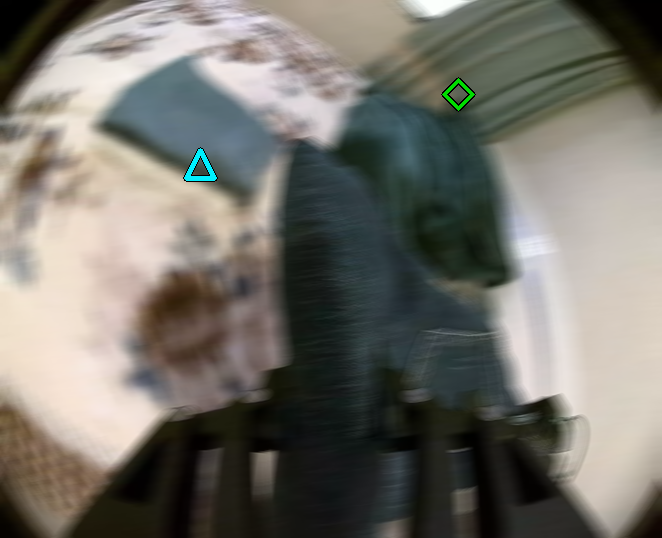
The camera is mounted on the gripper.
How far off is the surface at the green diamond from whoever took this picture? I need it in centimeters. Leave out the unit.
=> 102.7
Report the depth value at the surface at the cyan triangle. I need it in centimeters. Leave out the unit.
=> 29.5
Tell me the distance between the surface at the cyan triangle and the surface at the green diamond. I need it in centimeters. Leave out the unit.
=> 149.0
